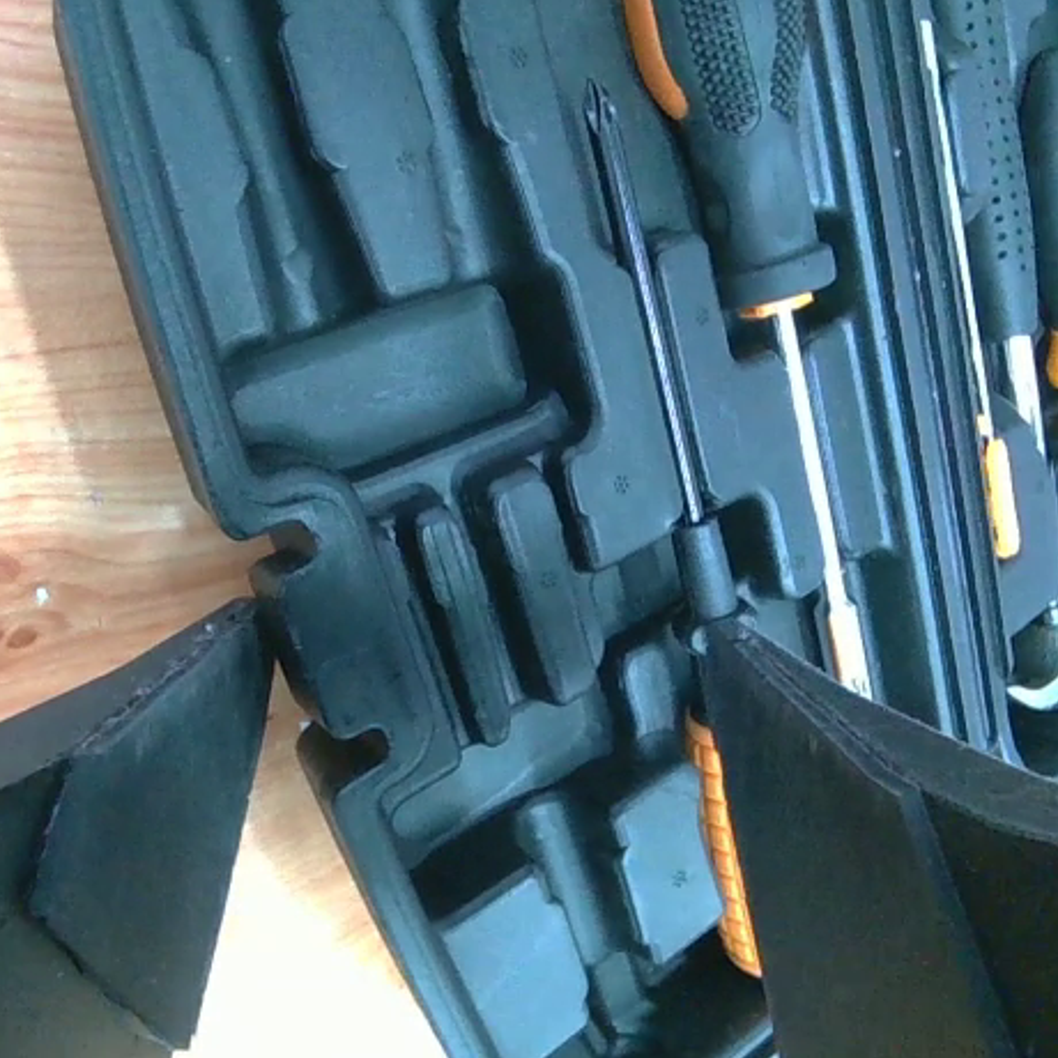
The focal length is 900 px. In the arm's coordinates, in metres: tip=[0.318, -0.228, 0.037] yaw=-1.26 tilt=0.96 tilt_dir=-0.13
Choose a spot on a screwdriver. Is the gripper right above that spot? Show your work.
Screwdriver: pixel (716, 60)
Going straight down, the gripper lands at: (488, 630)
Error right in the image ≈ 0.039 m
Error up in the image ≈ 0.100 m
Image right, in the arm's axes = (cos(yaw), sin(yaw)) = (cos(-1.26), sin(-1.26)) = (0.306, -0.952)
Image up, in the arm's axes = (-sin(yaw), cos(yaw)) = (0.952, 0.306)
Move = error right × image right + error up × image up = 0.039 × (0.306, -0.952) + 0.100 × (0.952, 0.306) = (0.107, -0.007) m
Goal = tip + move = (0.318, -0.228) + (0.107, -0.007) = (0.425, -0.235) m
Length of the move = √(0.107² + (-0.007)²) = 0.107 m
Lined up (within 0.02 m)? 0.107 ≥ 0.02, so no
